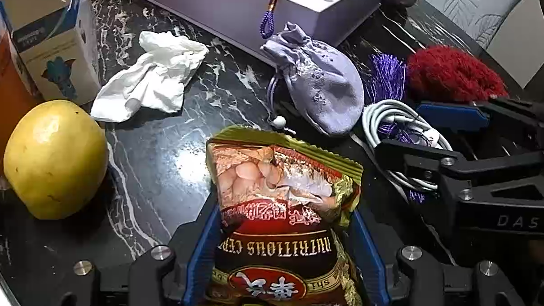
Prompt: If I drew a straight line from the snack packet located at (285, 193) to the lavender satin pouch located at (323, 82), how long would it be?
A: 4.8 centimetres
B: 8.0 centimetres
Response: B: 8.0 centimetres

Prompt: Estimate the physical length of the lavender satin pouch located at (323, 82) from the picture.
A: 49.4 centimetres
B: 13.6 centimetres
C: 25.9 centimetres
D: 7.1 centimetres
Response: D: 7.1 centimetres

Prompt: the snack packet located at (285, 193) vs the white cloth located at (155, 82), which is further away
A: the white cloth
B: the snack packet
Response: A: the white cloth

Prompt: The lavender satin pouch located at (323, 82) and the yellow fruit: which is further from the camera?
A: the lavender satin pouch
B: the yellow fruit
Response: A: the lavender satin pouch

